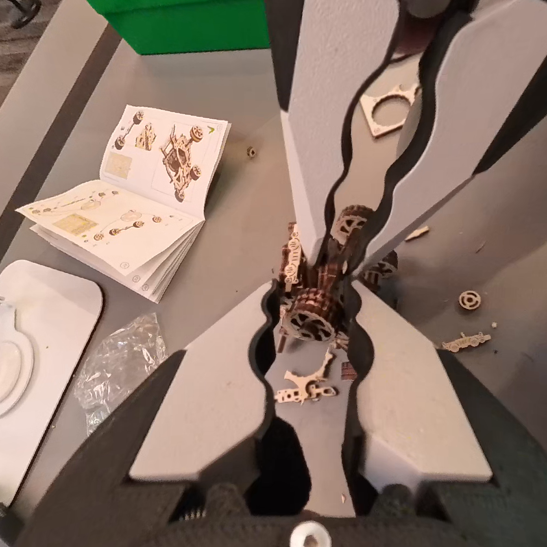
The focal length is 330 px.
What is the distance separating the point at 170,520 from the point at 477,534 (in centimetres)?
5.1

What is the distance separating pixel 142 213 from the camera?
334mm

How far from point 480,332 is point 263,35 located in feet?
1.163

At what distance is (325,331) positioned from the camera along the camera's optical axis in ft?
0.423

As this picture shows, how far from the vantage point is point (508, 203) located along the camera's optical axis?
0.218m

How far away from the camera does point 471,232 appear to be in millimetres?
220

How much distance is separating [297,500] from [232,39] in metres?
0.440

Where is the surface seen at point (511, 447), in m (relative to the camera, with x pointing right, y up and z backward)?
(0.049, -0.036, -0.057)

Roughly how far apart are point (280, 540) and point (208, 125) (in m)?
0.334

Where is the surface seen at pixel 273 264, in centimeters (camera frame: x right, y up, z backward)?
(0.3, 0.4, -27.7)

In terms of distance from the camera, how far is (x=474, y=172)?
10.4 centimetres

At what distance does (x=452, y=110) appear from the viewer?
0.097 metres

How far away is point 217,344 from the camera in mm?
96

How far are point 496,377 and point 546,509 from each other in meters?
0.162

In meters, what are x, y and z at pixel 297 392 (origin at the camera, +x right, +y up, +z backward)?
(0.019, -0.087, -0.224)

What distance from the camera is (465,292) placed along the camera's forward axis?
202 millimetres

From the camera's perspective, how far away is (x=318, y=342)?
0.234 m
